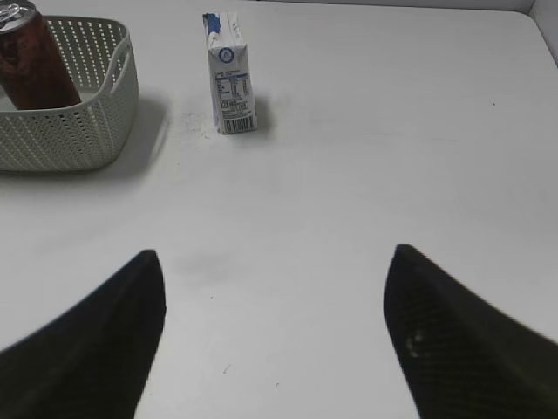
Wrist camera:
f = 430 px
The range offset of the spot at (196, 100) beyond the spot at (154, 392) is twenty centimetres.
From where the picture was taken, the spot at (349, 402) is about twenty-nine centimetres away.
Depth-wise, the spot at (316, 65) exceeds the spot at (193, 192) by thirteen centimetres.
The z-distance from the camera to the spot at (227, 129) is forty-five centimetres.
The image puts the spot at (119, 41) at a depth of forty-six centimetres.
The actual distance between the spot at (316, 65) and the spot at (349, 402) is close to thirty-nine centimetres.
